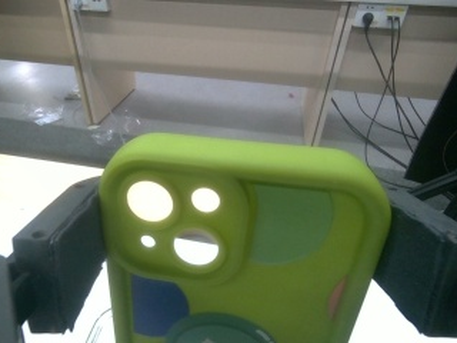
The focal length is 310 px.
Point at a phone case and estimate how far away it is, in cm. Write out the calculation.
Pixel: (246, 223)
Edges: (104, 238), (384, 238)
Span in pixels = 384 − 104 = 280 px
Physical span ≈ 7.5 cm
Depth = focal length × physical span ÷ span in pixels = 310 × 7.5 ÷ 280 = 8.3 cm
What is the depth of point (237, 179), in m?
0.078
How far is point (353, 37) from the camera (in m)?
1.226
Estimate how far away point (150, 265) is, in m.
0.088
